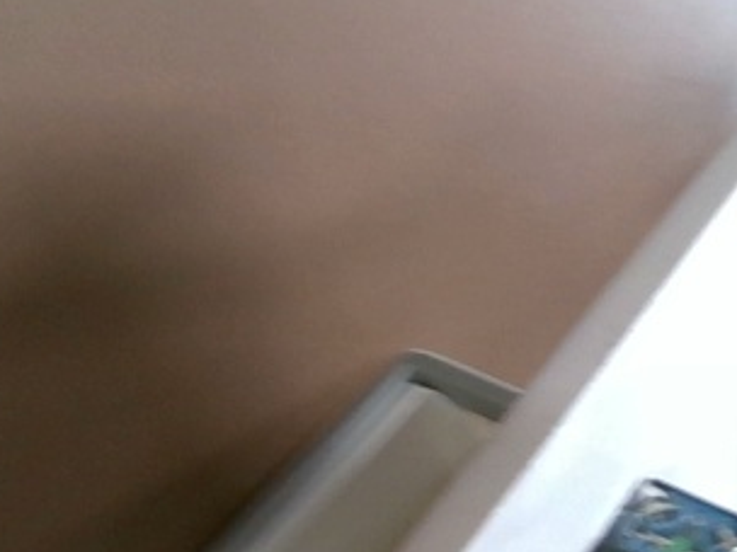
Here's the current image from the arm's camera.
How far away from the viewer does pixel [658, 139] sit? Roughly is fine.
69 centimetres.

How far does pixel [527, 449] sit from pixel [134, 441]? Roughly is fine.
25 centimetres.

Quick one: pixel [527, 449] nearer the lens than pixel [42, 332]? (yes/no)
Yes.

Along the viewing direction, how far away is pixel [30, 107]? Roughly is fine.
32 centimetres.

